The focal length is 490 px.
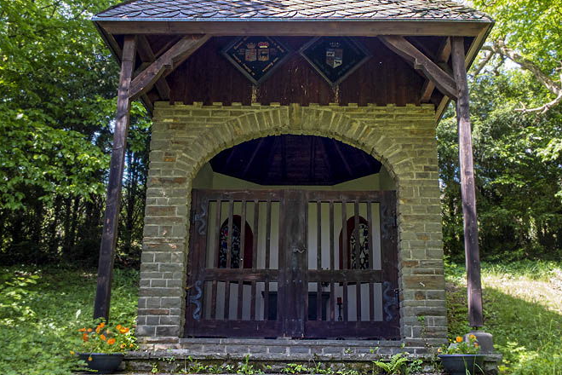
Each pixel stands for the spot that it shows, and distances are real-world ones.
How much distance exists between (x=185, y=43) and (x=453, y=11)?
2.77m

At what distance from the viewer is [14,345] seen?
195 inches

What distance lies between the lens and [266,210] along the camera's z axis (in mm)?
6387

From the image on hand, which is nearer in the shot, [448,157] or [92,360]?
[92,360]

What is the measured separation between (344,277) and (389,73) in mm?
2627

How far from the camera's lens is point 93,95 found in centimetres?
1211

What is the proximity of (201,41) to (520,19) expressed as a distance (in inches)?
452

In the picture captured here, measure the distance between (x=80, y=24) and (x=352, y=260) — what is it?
288 inches

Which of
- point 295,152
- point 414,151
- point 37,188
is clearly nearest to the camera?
point 414,151

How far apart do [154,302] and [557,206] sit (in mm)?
13166

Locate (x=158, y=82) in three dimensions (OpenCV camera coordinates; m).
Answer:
(-1.42, -1.23, 5.84)

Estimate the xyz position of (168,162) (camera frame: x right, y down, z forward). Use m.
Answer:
(-1.34, -0.30, 5.97)

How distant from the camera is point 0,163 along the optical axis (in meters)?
8.80

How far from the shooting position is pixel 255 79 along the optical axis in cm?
614

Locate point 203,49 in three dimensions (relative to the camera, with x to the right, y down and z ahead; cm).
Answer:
(-98, -174, 629)

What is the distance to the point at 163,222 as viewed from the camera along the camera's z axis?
5.76 metres

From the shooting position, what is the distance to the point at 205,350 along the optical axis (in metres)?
5.17

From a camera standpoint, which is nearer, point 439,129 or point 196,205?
point 196,205

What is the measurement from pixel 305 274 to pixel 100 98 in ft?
22.6

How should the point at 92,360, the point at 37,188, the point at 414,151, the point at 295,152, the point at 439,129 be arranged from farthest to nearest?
the point at 439,129 > the point at 37,188 > the point at 295,152 > the point at 414,151 > the point at 92,360

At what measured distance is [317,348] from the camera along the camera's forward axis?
5117 millimetres

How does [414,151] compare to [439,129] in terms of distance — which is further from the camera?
[439,129]

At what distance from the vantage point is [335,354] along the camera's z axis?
4.73 m
